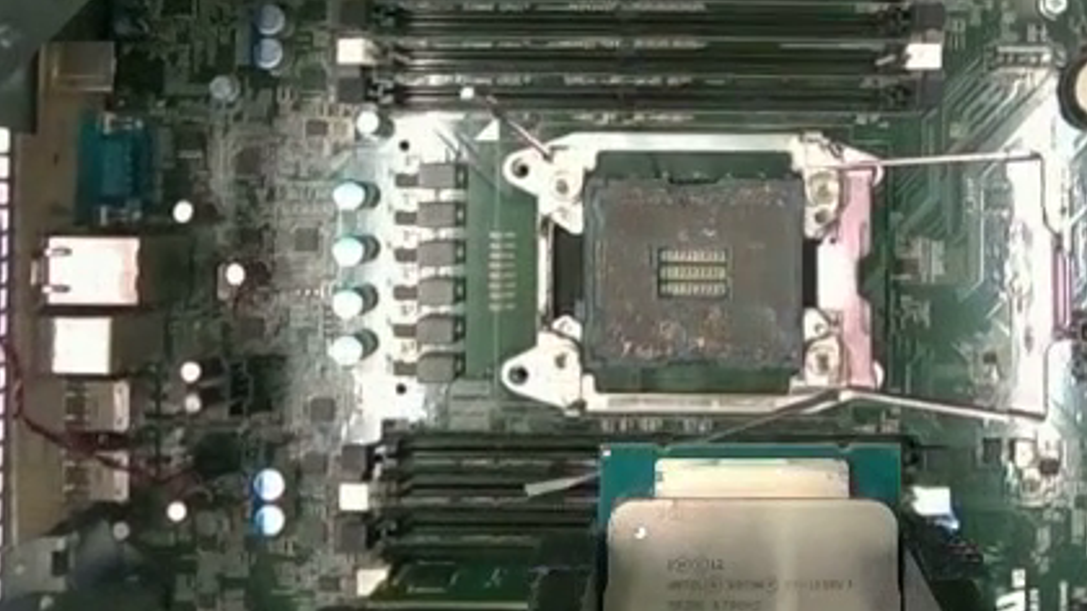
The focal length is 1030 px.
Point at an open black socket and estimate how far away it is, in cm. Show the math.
Location: (694, 275)
Endpoints: (552, 274), (811, 274)
Span in pixels = 811 - 552 = 259 px
Physical span ≈ 7.0 cm
Distance from the camera = focal length * physical span / span in pixels = 1030 * 7.0 / 259 = 27.8 cm
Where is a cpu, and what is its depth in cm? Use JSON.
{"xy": [746, 607], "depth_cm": 14.4}
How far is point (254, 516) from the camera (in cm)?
27.0
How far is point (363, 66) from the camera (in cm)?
26.7
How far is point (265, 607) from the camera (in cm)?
27.7
